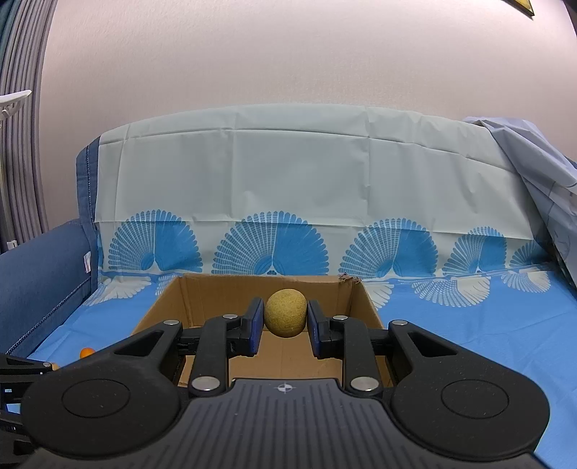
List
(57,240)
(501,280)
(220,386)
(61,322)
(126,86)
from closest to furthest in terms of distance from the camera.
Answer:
1. (220,386)
2. (61,322)
3. (57,240)
4. (501,280)
5. (126,86)

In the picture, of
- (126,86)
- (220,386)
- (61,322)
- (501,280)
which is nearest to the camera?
(220,386)

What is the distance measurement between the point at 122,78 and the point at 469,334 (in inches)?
46.71

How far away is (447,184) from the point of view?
0.607m

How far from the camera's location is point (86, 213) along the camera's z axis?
59.9cm

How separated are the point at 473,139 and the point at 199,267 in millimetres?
831

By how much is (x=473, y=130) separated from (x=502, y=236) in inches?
12.96

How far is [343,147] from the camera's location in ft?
1.968

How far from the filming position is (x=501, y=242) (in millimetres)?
623

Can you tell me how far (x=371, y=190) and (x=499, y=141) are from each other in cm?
49.4

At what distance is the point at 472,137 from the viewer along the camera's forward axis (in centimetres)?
59.9

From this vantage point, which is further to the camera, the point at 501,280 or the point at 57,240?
the point at 501,280

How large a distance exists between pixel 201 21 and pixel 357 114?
597mm

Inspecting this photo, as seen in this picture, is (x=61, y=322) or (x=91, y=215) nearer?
(x=61, y=322)

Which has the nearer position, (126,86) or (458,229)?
(458,229)

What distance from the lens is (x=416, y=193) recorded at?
610 millimetres

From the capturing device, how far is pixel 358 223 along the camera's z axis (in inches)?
24.50

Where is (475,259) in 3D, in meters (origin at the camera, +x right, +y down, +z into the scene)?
(0.548, 0.049, 0.638)

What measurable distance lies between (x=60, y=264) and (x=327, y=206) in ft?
2.145

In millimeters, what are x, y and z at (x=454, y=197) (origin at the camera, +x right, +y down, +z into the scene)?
(452, -120, 611)

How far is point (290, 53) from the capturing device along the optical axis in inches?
25.97

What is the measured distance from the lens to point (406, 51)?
2.117 feet

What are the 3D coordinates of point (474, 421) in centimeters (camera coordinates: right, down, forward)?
(3.9, 3.7, 3.6)
